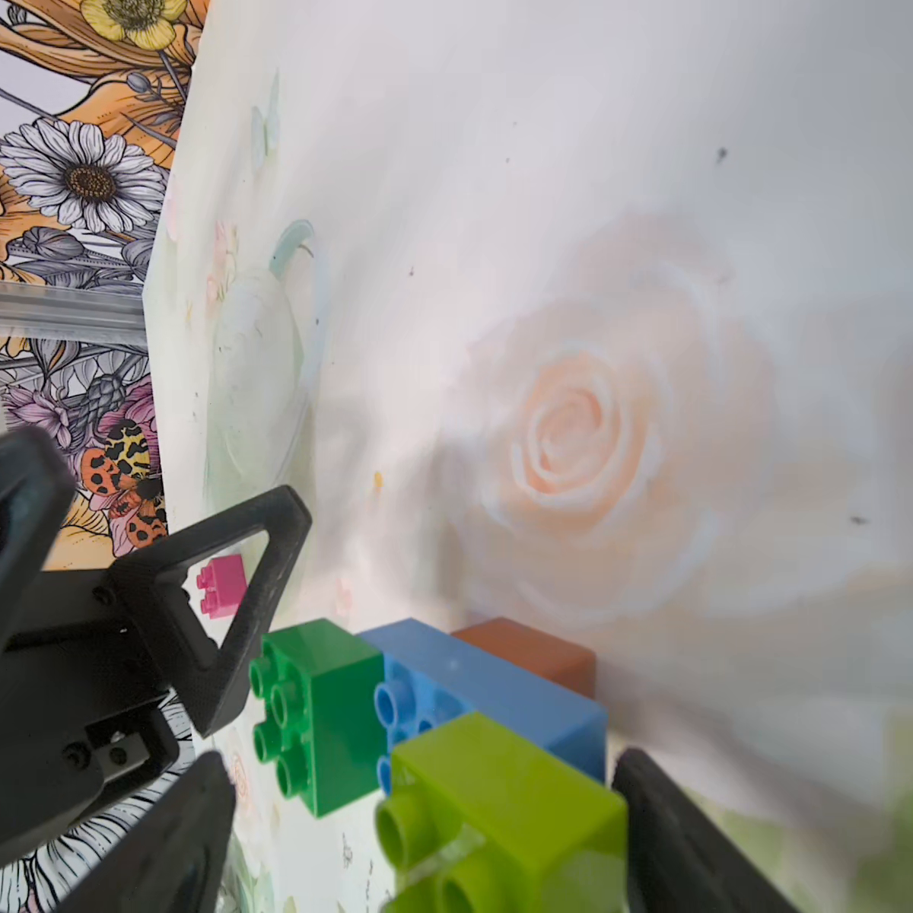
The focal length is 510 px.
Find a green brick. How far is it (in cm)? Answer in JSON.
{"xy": [501, 831], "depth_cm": 6.8}
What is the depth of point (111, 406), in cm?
59.5
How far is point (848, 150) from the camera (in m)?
0.077
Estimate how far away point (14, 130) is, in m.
0.386
